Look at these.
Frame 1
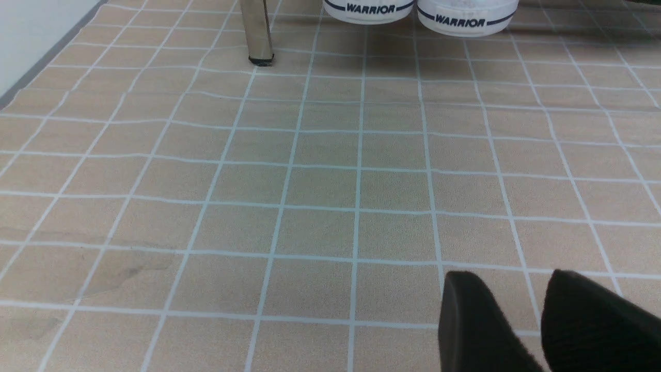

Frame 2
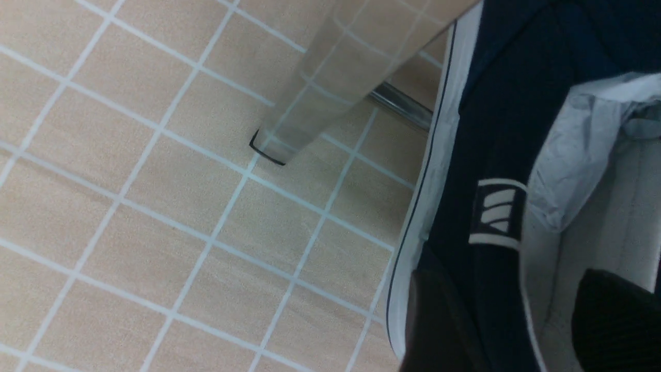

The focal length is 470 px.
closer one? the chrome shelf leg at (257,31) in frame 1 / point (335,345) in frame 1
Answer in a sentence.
Of the chrome shelf leg at (257,31) in frame 1 and point (335,345) in frame 1, the shallower in depth is point (335,345) in frame 1.

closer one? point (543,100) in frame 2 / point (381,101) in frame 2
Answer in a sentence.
Out of point (543,100) in frame 2 and point (381,101) in frame 2, closest to the camera is point (543,100) in frame 2.

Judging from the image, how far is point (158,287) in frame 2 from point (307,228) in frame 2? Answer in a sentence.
Taking depth into account, point (158,287) in frame 2 and point (307,228) in frame 2 are 8.0 cm apart.

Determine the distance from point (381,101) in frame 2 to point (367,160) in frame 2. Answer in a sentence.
Point (381,101) in frame 2 and point (367,160) in frame 2 sit about 3.7 cm from each other.

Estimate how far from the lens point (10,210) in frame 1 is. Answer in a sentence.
From the lens, point (10,210) in frame 1 is about 29.0 cm away.

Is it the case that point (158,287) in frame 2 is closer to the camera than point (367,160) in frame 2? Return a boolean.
true

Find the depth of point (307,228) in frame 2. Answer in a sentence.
Measured from the camera, point (307,228) in frame 2 is 25.3 cm away.

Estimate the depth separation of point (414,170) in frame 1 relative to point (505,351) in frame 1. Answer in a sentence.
Taking point (505,351) in frame 1 as the reference, point (414,170) in frame 1 is farther away by 23.4 cm.

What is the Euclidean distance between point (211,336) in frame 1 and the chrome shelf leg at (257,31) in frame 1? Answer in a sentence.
A string stretched from point (211,336) in frame 1 to the chrome shelf leg at (257,31) in frame 1 would measure 26.3 cm.

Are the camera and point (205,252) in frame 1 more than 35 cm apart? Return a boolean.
false

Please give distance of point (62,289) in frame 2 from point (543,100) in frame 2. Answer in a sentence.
A straight line from point (62,289) in frame 2 to point (543,100) in frame 2 would be 21.3 cm long.

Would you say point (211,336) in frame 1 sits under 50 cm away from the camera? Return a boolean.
true

